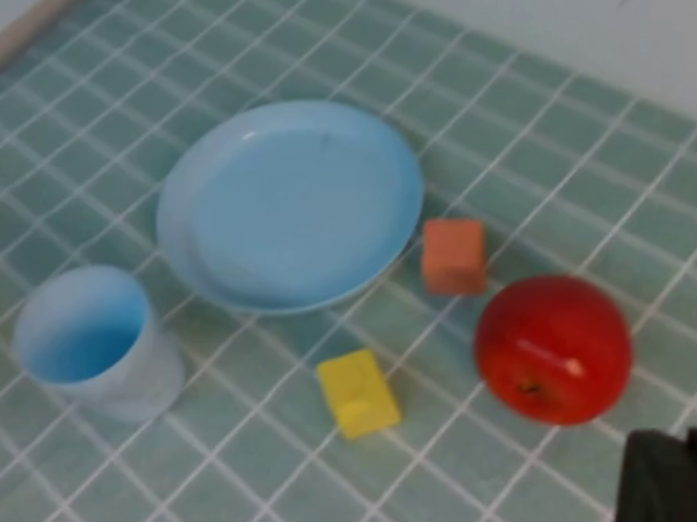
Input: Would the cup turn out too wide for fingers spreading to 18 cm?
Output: No
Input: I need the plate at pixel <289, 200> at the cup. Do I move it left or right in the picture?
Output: Left
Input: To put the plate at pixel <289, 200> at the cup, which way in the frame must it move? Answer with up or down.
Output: Down
